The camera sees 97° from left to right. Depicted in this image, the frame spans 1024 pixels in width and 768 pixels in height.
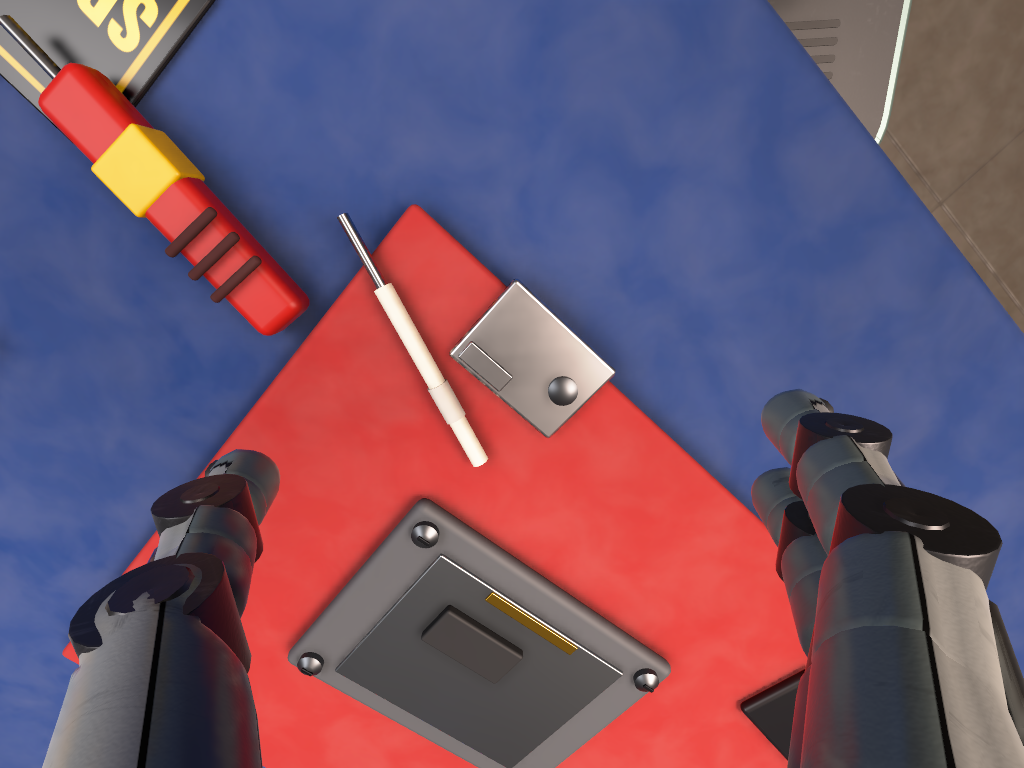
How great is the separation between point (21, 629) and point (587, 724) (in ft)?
1.348

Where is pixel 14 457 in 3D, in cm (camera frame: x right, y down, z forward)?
(-31.1, 4.6, 28.4)

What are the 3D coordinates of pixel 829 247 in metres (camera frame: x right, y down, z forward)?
(0.168, -0.072, 0.241)

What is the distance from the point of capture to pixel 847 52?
0.678 metres

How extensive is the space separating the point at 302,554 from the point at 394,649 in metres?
0.085

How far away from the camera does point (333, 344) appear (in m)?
0.246

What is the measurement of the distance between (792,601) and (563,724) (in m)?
0.295

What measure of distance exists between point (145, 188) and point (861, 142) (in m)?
0.347

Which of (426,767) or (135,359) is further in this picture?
(426,767)

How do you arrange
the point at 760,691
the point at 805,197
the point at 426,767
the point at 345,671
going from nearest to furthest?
the point at 805,197 → the point at 345,671 → the point at 760,691 → the point at 426,767

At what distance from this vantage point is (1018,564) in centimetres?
30.3

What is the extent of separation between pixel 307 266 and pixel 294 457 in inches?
4.35

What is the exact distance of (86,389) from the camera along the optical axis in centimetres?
27.0

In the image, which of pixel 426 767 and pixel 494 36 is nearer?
pixel 494 36

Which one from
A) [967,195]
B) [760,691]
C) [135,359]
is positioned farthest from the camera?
[967,195]

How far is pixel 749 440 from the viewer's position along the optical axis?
276 millimetres

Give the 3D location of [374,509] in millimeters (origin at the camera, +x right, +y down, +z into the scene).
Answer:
(-84, 77, 279)

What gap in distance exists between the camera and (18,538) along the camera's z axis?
303 mm

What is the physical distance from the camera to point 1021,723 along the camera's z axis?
4.6 cm

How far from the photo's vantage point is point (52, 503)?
0.294 metres

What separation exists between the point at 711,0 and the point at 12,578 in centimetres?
54.4

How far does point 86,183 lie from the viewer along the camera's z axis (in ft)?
0.769

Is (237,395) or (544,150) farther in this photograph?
(237,395)
